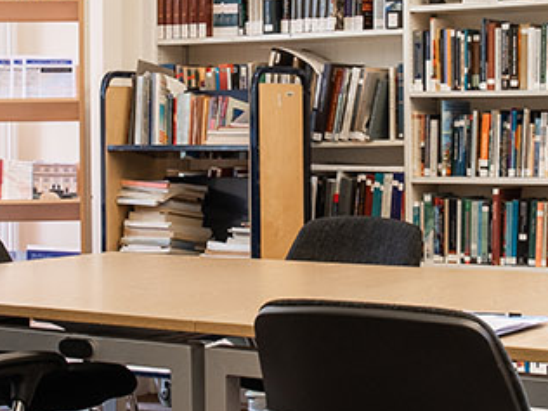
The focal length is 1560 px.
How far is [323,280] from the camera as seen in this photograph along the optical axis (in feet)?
11.5

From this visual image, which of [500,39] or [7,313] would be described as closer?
[7,313]

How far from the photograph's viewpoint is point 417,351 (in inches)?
83.4

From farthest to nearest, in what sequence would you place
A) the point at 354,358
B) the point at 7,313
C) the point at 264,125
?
the point at 264,125 → the point at 7,313 → the point at 354,358

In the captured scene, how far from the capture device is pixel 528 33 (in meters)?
5.20

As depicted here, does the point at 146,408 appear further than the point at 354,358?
Yes

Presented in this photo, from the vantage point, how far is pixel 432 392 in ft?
7.03

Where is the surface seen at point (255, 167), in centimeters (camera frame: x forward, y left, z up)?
(512, 6, 13)

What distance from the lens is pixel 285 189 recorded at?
206 inches

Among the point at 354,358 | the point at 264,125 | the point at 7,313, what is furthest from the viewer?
the point at 264,125

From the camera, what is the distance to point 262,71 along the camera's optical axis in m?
5.53

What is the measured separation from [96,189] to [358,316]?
3.94 metres

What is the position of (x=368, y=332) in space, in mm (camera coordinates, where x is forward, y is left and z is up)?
(2129, -128, -171)

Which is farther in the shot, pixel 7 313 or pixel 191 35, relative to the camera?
pixel 191 35

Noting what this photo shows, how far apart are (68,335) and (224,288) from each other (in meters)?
0.50

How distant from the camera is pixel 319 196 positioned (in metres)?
5.70

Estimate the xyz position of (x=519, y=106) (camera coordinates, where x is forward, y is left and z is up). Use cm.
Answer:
(539, -84, 34)

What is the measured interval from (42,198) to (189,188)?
0.53 metres

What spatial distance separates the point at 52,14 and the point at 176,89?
1.73ft

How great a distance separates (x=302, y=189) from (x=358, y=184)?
341 mm

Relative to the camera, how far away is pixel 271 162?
5.17 metres

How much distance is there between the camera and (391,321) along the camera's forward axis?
2.11 metres

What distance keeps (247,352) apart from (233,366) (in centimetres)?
3
